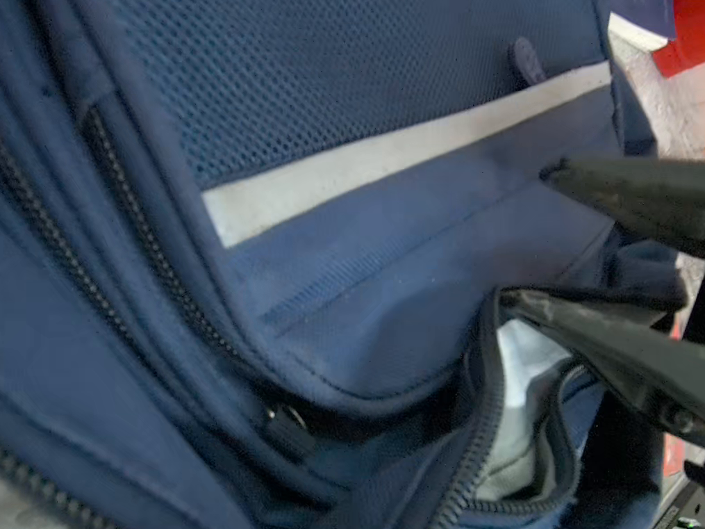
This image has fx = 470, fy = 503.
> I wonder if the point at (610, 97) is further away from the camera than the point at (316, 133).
yes
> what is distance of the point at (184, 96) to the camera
The depth of the point at (184, 96) is 3.4 in.
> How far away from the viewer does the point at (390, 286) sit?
From the viewpoint of this photo, the point at (390, 286) is 4.5 in away.
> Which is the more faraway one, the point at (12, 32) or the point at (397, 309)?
Of the point at (12, 32) and the point at (397, 309), the one with the larger depth is the point at (397, 309).
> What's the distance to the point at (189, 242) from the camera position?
From the look of it, the point at (189, 242) is 3.0 in from the camera.
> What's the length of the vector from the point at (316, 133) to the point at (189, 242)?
The 3D distance between the point at (316, 133) and the point at (189, 242) comes to 1.7 in.
